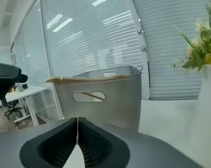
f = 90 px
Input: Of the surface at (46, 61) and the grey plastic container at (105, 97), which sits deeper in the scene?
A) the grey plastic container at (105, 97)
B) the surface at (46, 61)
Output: B) the surface at (46, 61)
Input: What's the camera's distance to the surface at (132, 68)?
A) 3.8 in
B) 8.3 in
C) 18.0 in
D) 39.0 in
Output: C) 18.0 in
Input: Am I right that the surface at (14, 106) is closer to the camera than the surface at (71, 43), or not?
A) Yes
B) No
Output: B) No
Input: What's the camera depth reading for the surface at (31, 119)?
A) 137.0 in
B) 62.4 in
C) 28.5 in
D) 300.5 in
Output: B) 62.4 in
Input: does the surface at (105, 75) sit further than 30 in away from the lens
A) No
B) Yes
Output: A) No
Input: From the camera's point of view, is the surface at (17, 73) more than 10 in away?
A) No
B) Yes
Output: A) No
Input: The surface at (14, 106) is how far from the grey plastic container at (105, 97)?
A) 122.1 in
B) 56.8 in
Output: A) 122.1 in
